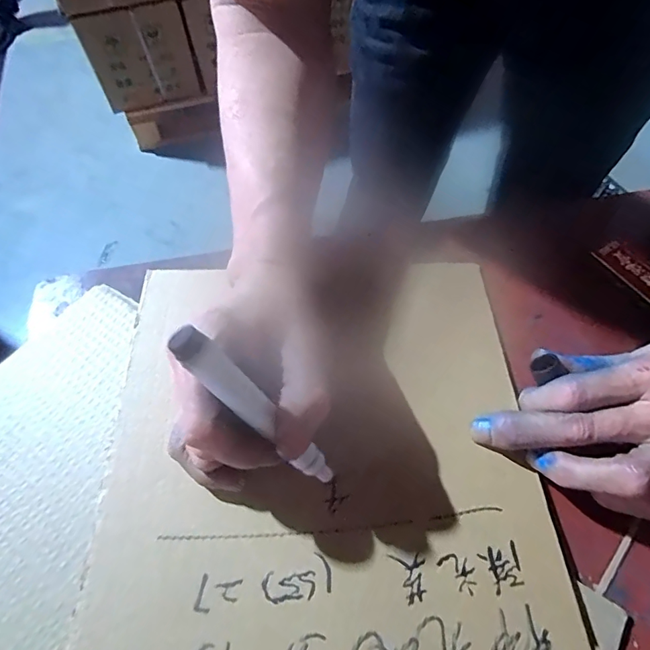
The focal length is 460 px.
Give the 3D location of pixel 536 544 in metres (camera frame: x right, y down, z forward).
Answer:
(0.112, 0.117, 0.243)

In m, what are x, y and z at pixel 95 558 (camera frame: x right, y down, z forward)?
(-0.119, 0.121, 0.237)

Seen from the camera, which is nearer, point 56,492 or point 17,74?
point 56,492

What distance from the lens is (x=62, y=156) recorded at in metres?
1.44

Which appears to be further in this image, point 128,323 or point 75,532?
point 128,323

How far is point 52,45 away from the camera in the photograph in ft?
5.60

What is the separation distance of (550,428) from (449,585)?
0.10 metres

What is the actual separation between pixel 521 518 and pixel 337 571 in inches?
4.10

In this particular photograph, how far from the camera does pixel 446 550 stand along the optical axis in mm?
241

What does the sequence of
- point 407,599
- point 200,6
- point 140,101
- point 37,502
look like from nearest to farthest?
1. point 407,599
2. point 37,502
3. point 200,6
4. point 140,101

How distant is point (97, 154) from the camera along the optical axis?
1459mm

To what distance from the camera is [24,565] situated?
24.2cm

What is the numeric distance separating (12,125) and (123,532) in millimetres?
1735

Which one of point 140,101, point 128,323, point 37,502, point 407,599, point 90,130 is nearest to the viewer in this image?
point 407,599

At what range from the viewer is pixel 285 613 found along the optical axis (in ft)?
0.73

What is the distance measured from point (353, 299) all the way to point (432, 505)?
0.448 ft

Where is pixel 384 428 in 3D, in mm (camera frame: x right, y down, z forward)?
(35, 62, 272)

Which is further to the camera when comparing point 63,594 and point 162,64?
point 162,64

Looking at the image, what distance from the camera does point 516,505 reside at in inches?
10.01

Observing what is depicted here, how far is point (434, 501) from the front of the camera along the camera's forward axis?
0.832 feet

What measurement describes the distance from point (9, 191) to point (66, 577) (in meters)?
1.49

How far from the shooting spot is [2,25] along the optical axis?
5.503 ft

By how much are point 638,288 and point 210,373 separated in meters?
0.31
